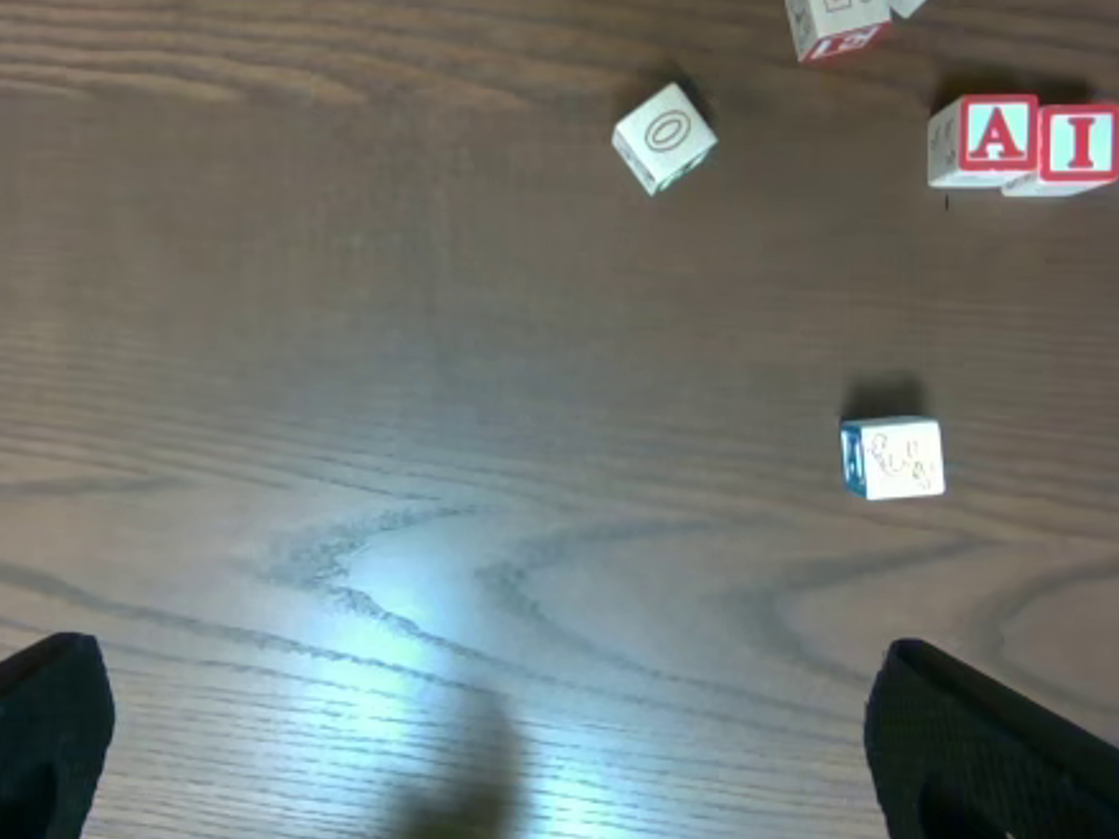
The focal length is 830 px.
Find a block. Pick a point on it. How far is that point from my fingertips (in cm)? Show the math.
Where the fingertips would meet: at (471, 680), depth ≈ 9.5 cm
Block: at (664, 138), depth ≈ 33.6 cm
Ahead = object depth - fingertip depth = 33.6 - 9.5 = 24.1 cm
Right of the fingertips ≈ 7.6 cm
Down from the fingertips ≈ -13.4 cm
Total distance = √(ahead² + right² + down²) = √(24.1² + 7.6² + (-13.4)²) = 28.6 cm
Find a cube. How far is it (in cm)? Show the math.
Position in the image: (987, 128)
Edge pixels: (983, 95), (983, 187)
Size in the image = 187 - 95 = 92 px
Actual size ≈ 3.6 cm
Depth = focal length × actual size / size in the image = 830 × 3.6 / 92 = 32.5 cm
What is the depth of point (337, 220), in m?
0.38
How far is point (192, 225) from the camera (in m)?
0.39
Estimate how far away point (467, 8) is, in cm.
37.3
